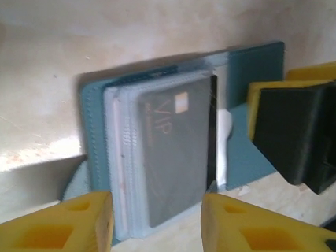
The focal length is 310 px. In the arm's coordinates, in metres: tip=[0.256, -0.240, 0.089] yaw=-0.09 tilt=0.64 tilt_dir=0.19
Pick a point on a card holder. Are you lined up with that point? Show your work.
Card holder: at (259, 64)
Going straight down, the gripper lands at: (68, 126)
Error right in the image: about 0.134 m
Error up in the image: about 0.018 m
Image right, in the arm's axes = (cos(yaw), sin(yaw)) = (cos(-0.09), sin(-0.09)) = (0.996, -0.090)
Image up, in the arm's axes = (-sin(yaw), cos(yaw)) = (0.090, 0.996)
Move = error right * image right + error up * image up = 0.134 * (0.996, -0.090) + 0.018 * (0.090, 0.996) = (0.135, 0.006) m
New position = tip + move = (0.256, -0.240) + (0.135, 0.006) = (0.391, -0.234) m
Length of the move = sqrt(0.135^2 + 0.006^2) = 0.135 m
Lined up (within 0.02 m)? 0.135 >= 0.02, so no
